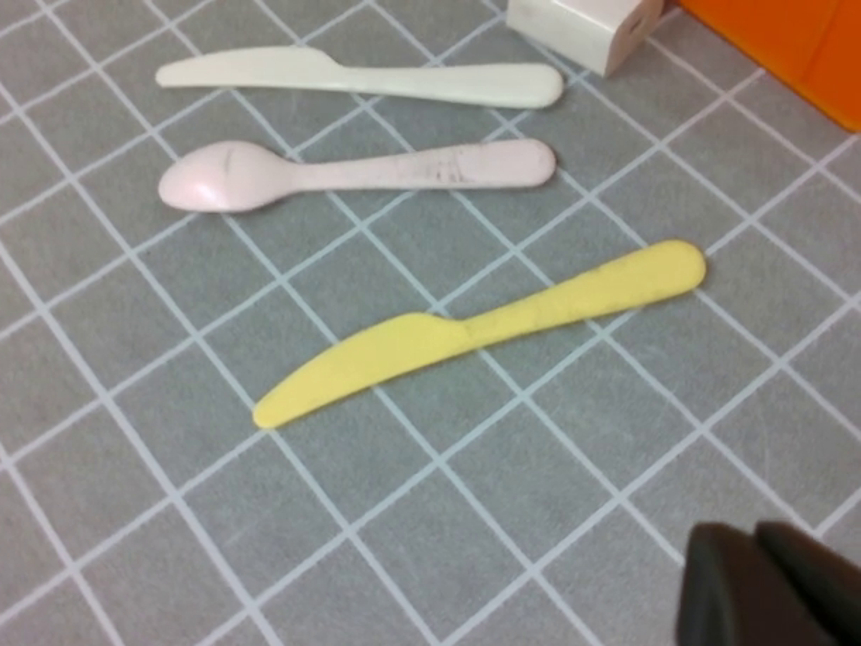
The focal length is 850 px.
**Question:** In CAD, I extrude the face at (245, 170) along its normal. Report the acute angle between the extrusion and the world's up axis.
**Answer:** 14 deg

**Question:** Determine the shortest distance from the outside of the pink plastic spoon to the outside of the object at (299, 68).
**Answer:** 22 millimeters

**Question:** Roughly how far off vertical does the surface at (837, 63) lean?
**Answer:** 0 deg

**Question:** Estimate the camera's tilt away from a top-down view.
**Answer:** 28 deg

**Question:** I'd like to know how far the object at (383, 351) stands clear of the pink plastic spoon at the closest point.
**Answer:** 44 millimeters

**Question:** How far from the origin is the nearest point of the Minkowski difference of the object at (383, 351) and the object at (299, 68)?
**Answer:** 81 millimeters

